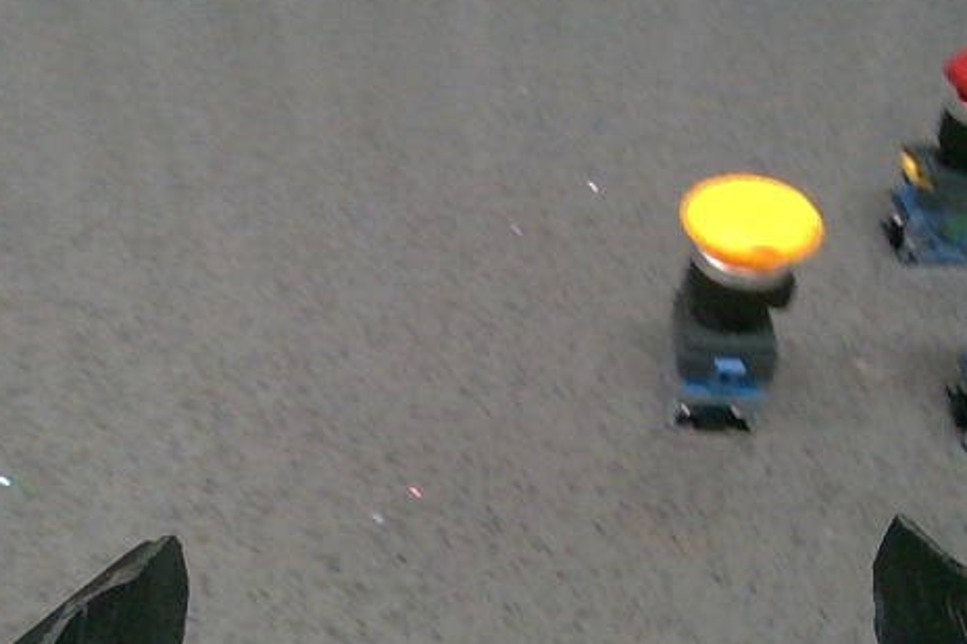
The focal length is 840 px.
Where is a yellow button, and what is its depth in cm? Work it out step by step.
Position in the image: (747, 221)
Edge pixels: (682, 224), (822, 224)
Span in the image = 822 - 682 = 140 px
True span ≈ 3.8 cm
Distance from the camera = focal length × true span / span in the image = 840 × 3.8 / 140 = 22.8 cm
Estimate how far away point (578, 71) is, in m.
0.484
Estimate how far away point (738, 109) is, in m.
0.439
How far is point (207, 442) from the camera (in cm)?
27.9
